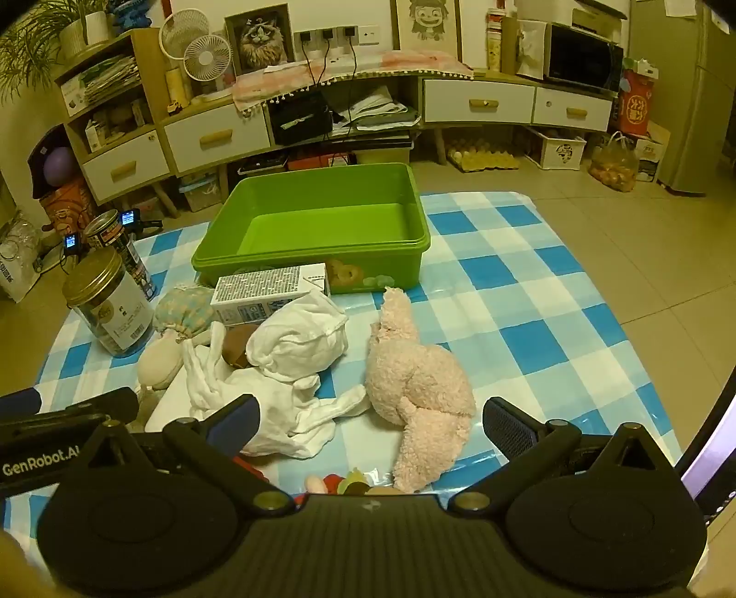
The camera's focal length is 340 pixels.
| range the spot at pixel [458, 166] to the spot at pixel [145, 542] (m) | 1.41 |
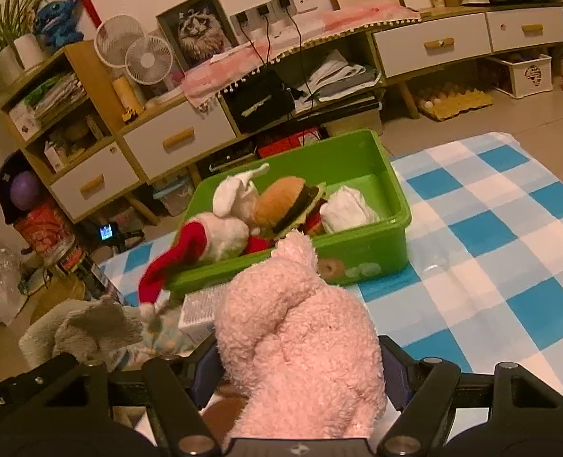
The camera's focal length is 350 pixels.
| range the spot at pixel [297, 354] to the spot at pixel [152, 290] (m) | 0.24 |
